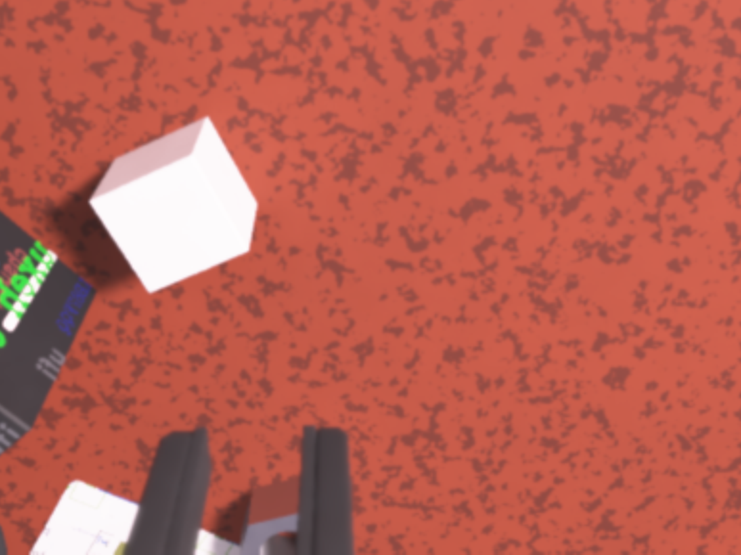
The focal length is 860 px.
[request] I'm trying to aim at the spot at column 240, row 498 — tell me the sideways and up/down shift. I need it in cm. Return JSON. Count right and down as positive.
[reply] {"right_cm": -3.1, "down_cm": 18.6}
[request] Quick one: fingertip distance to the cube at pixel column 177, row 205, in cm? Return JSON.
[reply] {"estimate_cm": 16.7}
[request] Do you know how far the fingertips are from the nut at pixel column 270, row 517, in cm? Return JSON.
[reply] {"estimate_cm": 25.3}
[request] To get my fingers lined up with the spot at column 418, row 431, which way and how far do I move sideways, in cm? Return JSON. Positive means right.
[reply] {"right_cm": 4.1}
